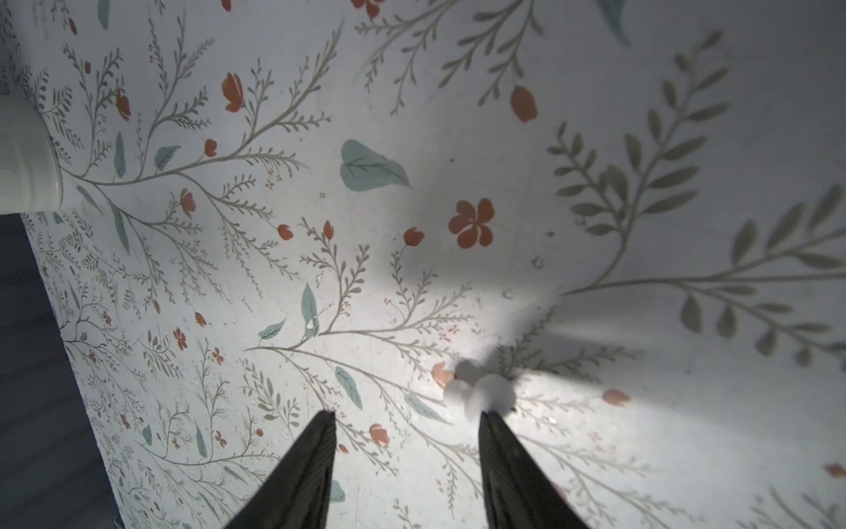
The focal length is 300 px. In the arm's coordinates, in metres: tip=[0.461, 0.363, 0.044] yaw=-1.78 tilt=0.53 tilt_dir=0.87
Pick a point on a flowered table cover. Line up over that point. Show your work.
Flowered table cover: at (371, 191)
Where the gripper would land: (446, 376)
Gap right in the image ≈ -0.033 m
Gap up in the image ≈ 0.069 m
Image right, in the arm's axes = (cos(yaw), sin(yaw)) = (cos(-1.78), sin(-1.78)) = (-0.208, -0.978)
Image up, in the arm's axes = (-sin(yaw), cos(yaw)) = (0.978, -0.208)
Move = gap right · image right + gap up · image up = -0.033 · (-0.208, -0.978) + 0.069 · (0.978, -0.208) = (0.074, 0.018) m
New position = tip + move = (0.461, 0.363) + (0.074, 0.018) = (0.535, 0.381) m
Distance to move = √(0.074² + 0.018²) = 0.076 m
Lined up already (within 0.02 m)? 0.076 ≥ 0.02, so no
